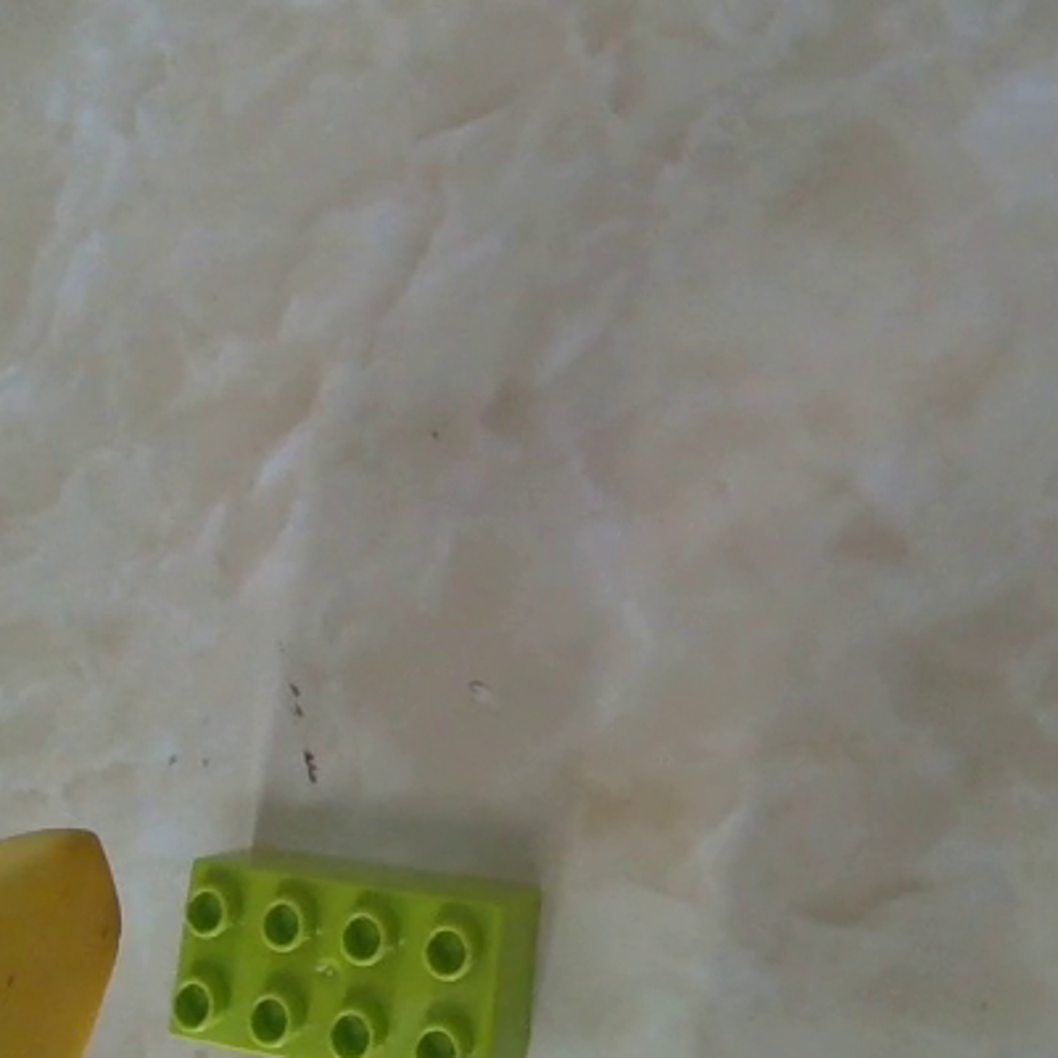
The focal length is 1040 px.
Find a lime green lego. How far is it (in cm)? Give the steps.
Position in the image: (389, 974)
Edge pixels: (182, 945), (532, 995)
Span in pixels = √((532 − 182)² + (995 − 945)²) = 354 px
True span ≈ 6.5 cm
Depth = focal length × true span / span in pixels = 1040 × 6.5 / 354 = 19.1 cm
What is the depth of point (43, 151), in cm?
26.8
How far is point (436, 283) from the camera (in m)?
0.229
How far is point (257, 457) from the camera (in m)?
0.232
